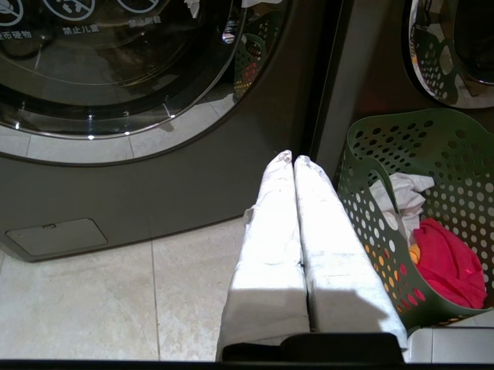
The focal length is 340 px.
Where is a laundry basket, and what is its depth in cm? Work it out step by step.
Pixel: (432, 143)
Endpoints: (428, 109), (489, 308)
Size in the image = √((489 - 428)² + (308 - 109)²) = 208 px
Physical size ≈ 39.5 cm
Distance = focal length · physical size / size in the image = 340 · 39.5 / 208 = 64.6 cm
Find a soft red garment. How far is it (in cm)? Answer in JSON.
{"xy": [448, 266], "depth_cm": 64.4}
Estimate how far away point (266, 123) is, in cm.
61.1
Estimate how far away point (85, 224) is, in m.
0.680
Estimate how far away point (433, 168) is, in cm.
73.6
